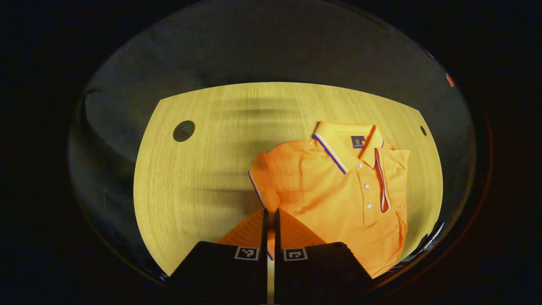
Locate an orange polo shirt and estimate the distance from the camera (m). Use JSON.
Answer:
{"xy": [334, 190], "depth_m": 0.220}

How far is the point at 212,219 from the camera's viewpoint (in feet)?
0.662

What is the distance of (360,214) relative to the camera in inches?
7.87

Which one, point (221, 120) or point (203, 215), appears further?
point (221, 120)

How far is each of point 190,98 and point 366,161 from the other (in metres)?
0.488

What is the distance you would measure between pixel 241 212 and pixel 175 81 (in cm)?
42.9

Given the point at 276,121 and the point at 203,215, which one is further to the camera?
the point at 276,121

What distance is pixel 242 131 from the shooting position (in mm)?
271

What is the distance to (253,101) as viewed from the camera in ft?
1.000

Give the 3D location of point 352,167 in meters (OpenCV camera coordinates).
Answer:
(0.161, 0.029, 0.235)

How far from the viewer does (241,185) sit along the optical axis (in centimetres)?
22.8

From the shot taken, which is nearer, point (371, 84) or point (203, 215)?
point (203, 215)

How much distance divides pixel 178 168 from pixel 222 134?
128 mm

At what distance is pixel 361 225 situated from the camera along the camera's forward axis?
19.0cm

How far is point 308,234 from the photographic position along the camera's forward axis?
3.51 inches

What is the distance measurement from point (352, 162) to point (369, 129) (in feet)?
0.440

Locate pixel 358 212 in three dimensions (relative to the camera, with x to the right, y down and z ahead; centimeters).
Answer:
(17.2, 12.8, 20.2)

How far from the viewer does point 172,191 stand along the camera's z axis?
0.215 m
